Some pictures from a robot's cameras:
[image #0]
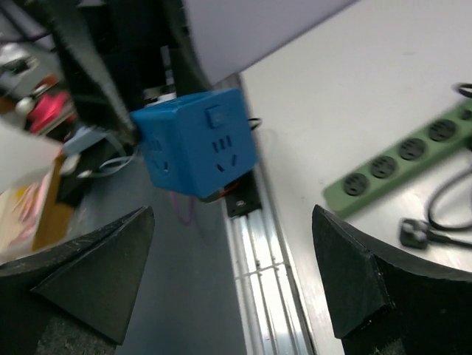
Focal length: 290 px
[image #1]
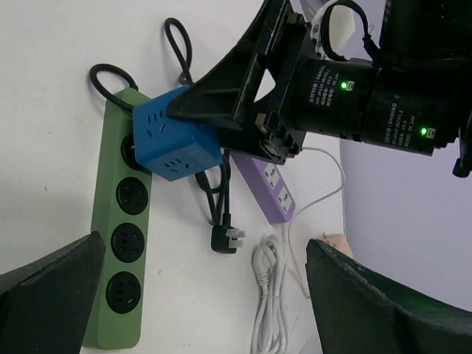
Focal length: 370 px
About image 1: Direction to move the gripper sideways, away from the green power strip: right.
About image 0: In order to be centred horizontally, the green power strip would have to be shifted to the left.
